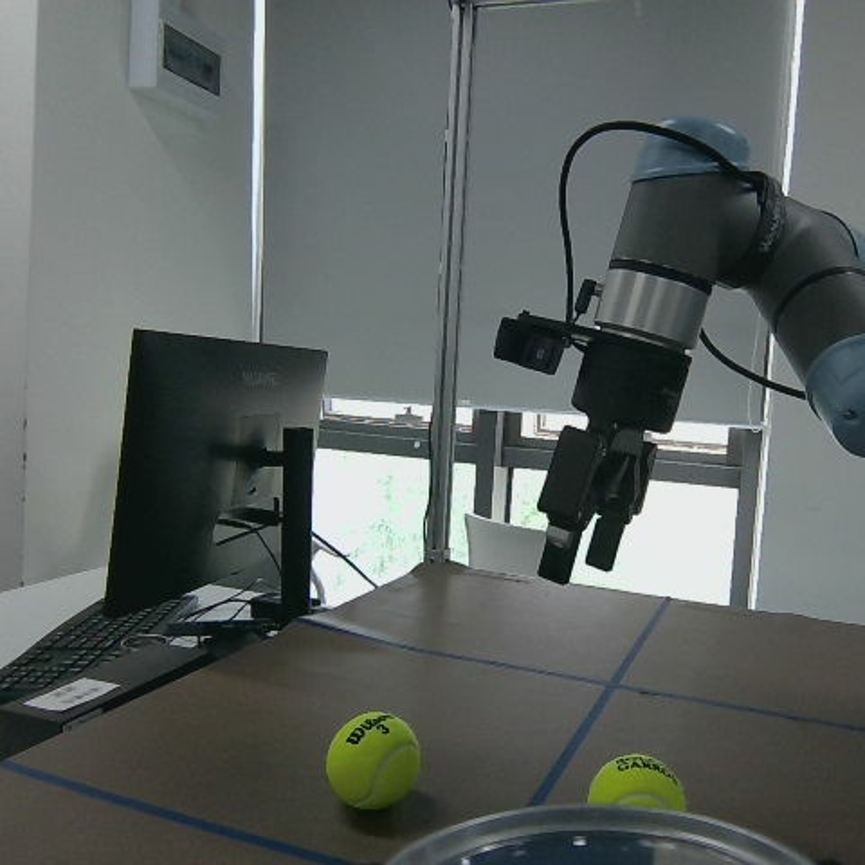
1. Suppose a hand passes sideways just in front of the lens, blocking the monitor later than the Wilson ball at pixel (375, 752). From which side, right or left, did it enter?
Right.
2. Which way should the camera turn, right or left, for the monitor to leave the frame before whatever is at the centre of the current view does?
Right.
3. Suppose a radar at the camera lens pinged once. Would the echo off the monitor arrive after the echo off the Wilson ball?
Yes.
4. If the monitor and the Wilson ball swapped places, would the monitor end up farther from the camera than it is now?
No.
